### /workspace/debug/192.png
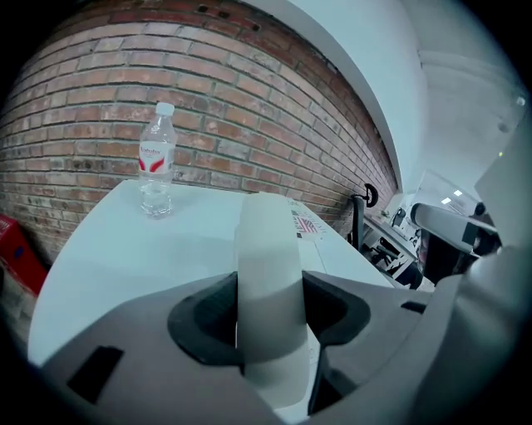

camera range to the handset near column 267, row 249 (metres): 0.082
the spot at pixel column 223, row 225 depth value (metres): 0.298
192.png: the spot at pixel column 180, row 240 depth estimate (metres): 0.211
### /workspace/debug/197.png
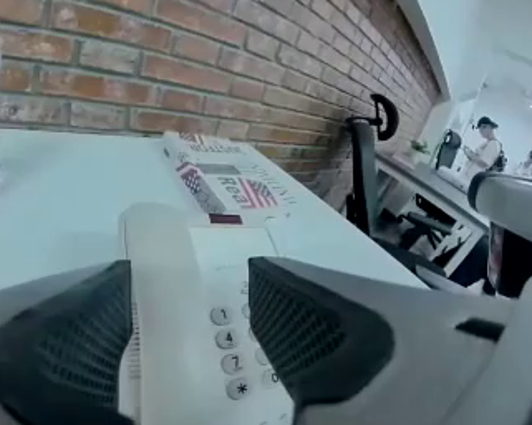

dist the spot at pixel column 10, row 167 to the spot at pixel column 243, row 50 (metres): 0.540
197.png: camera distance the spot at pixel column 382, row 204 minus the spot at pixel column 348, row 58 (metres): 1.951
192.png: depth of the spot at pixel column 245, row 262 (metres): 0.081
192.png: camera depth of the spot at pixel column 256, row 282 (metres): 0.075
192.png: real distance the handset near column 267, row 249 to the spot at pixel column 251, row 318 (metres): 0.050
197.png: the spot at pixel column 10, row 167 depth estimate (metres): 0.227
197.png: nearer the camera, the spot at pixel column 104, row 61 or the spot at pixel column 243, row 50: spot at pixel column 104, row 61
